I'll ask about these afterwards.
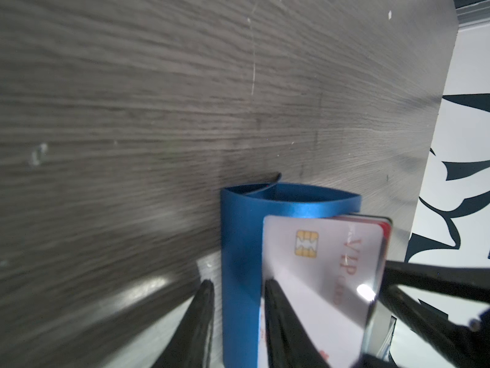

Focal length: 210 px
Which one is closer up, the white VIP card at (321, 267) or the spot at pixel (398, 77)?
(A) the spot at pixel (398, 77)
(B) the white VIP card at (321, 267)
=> (B)
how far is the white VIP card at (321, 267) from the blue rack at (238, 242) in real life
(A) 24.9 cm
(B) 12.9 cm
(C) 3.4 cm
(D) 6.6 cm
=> (C)
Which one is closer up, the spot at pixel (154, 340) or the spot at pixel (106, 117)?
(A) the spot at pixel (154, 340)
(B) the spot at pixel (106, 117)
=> (B)
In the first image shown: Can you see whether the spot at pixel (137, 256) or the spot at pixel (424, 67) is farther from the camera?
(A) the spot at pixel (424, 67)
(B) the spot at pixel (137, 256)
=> (A)
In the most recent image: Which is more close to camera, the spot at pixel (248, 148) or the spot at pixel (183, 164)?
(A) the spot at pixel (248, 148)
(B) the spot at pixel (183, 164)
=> (B)
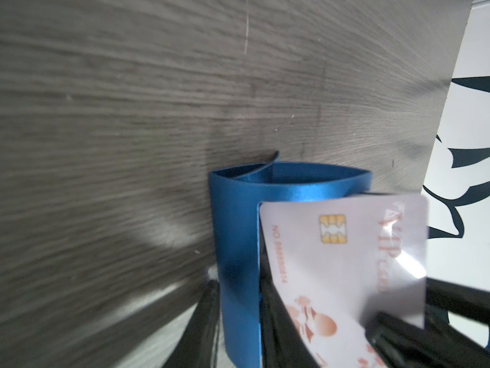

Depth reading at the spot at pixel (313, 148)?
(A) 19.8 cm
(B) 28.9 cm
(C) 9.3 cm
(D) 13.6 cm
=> (D)
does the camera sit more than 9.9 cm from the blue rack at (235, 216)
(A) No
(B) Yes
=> (A)
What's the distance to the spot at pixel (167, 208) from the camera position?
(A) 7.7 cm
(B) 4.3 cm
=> (A)
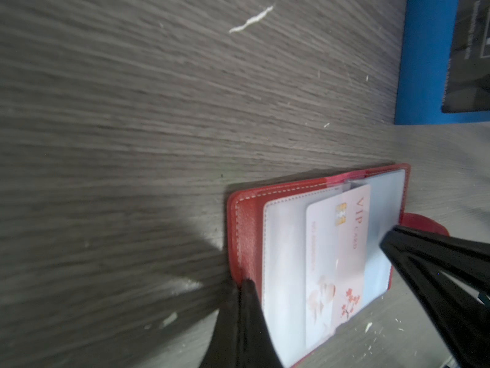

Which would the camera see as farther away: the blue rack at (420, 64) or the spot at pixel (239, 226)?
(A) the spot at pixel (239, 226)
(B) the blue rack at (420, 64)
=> (B)
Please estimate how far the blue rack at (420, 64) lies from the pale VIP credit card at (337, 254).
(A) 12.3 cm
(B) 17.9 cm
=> (A)
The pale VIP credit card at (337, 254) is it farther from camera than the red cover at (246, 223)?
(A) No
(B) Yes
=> (B)
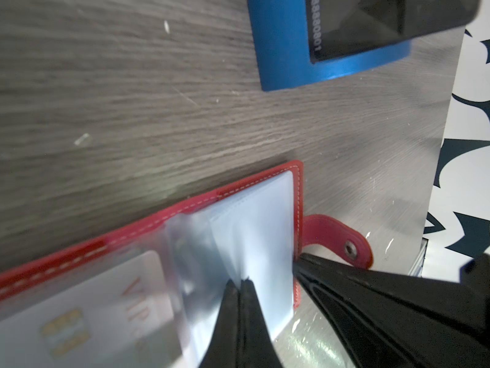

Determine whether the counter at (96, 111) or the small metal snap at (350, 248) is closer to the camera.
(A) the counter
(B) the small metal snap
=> (A)
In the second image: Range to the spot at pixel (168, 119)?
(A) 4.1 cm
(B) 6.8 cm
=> (B)
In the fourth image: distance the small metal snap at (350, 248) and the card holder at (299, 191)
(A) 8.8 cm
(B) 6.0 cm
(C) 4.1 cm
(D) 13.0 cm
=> (C)
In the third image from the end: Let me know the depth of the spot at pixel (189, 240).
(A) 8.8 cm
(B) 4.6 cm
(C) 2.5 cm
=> (A)
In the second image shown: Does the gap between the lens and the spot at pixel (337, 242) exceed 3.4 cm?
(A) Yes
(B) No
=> (A)
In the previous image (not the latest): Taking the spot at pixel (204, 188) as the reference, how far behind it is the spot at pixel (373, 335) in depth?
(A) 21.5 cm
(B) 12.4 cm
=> (B)
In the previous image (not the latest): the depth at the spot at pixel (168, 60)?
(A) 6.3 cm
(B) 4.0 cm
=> (A)
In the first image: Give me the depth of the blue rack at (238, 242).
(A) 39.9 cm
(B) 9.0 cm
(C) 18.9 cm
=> (B)
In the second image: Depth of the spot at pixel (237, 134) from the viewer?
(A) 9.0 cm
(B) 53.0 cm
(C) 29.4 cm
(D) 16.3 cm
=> (A)
